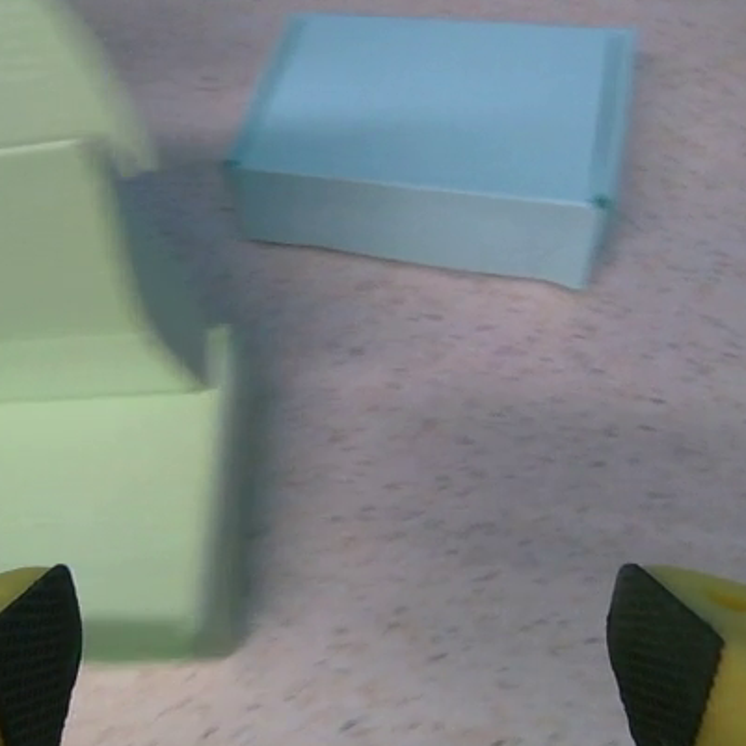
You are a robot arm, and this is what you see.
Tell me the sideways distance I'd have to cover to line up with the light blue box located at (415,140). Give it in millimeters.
right 30 millimeters
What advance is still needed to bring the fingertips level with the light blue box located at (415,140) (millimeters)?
225 millimeters
